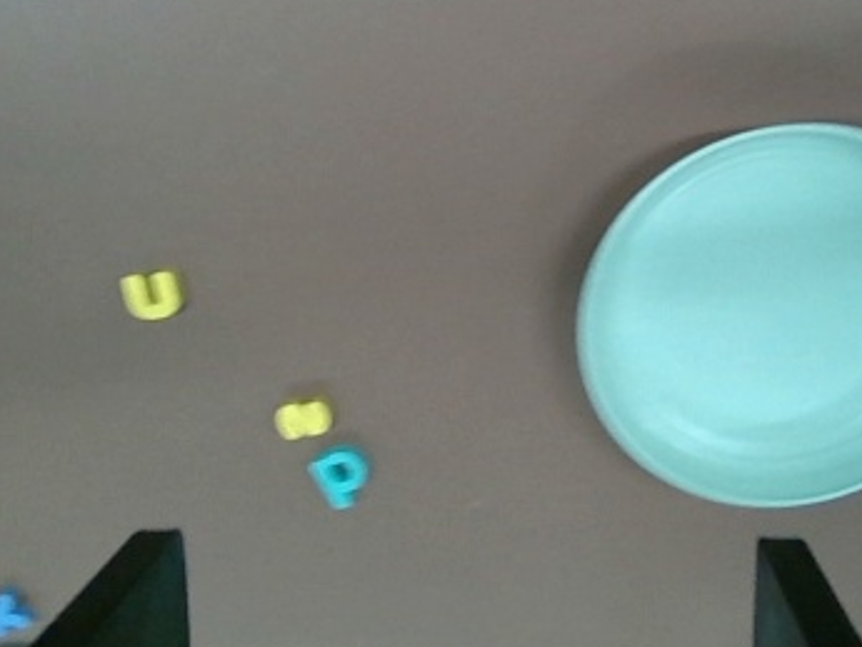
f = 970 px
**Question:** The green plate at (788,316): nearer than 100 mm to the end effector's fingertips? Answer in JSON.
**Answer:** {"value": false}

